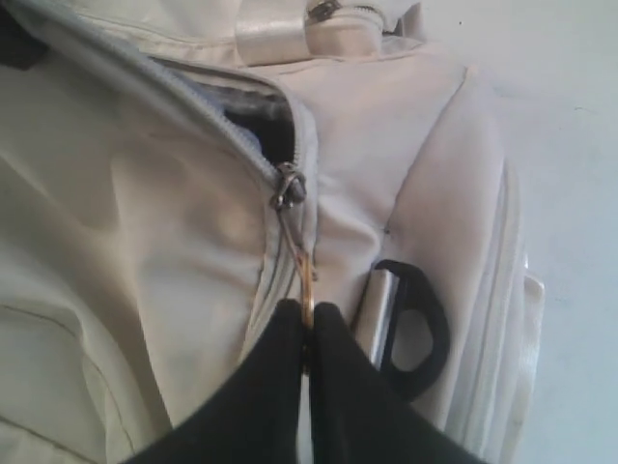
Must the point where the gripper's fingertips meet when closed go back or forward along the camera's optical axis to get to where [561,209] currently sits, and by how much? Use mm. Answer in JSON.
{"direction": "forward", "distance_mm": 209}

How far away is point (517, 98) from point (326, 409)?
335 millimetres

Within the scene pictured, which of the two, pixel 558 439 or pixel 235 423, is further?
pixel 558 439

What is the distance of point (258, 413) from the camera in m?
0.070

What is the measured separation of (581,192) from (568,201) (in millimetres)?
11

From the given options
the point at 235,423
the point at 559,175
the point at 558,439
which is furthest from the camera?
the point at 559,175

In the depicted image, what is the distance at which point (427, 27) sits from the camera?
37.6 cm

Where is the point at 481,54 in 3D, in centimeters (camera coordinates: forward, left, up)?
(36.5, -13.2, 12.0)

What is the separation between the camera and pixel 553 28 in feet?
1.198

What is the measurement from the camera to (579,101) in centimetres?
34.8

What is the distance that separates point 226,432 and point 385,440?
0.021m

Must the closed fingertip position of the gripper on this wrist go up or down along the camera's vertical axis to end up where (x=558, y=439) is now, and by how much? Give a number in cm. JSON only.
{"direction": "down", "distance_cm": 10.8}

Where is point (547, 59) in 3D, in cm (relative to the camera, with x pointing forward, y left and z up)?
(35.9, -17.9, 11.4)

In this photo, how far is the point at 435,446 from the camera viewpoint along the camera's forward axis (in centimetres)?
6.4

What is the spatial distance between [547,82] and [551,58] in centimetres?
2.1

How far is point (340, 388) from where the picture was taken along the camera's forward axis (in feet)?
0.259

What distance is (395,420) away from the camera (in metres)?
0.070

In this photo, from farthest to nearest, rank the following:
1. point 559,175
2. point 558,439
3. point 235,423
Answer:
point 559,175 > point 558,439 > point 235,423

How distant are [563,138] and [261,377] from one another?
33.3cm

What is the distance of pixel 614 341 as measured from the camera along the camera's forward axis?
0.306 m

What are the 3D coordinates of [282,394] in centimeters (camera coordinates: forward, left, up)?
(7.7, 0.4, -2.9)

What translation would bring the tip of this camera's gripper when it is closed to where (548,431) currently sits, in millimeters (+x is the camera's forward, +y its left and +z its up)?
(176, -149, -104)

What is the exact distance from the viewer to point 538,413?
29.9cm

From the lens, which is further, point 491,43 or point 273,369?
point 491,43

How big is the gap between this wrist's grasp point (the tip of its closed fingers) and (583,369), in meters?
0.262

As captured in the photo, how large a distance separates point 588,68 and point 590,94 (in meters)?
0.021

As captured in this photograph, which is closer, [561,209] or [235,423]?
[235,423]
